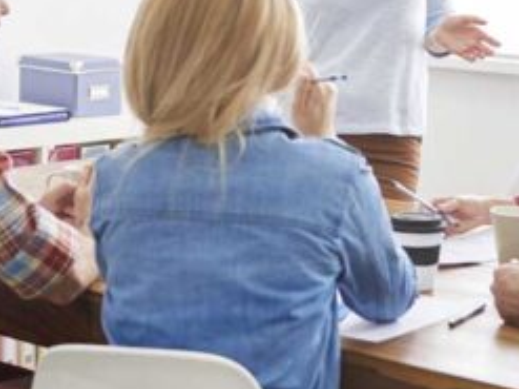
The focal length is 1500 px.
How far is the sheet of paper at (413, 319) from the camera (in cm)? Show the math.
Endpoints: (340, 334), (484, 301)
Real span ≈ 16.0 cm
Span in the image = √((484 − 340)² + (334 − 301)²) = 148 px
Depth = focal length × real span ÷ span in the image = 1500 × 16.0 ÷ 148 = 162.2 cm
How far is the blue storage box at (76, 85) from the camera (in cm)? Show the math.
Endpoints: (18, 84), (121, 86)
Real span ≈ 23.1 cm
Span in the image = √((121 − 18)² + (86 − 84)²) = 103 px
Depth = focal length × real span ÷ span in the image = 1500 × 23.1 ÷ 103 = 336.4 cm
